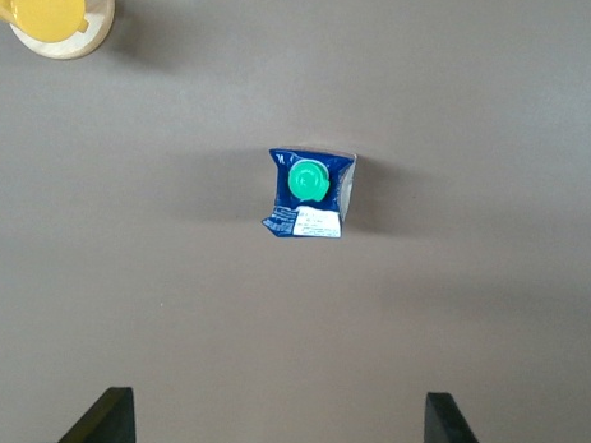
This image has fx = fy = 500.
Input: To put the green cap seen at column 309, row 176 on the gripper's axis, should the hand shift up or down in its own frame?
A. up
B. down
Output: A.
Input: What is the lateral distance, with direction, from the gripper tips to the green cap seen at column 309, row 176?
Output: right 0.8 cm
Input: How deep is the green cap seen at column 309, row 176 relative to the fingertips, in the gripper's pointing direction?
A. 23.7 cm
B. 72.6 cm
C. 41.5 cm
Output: A.
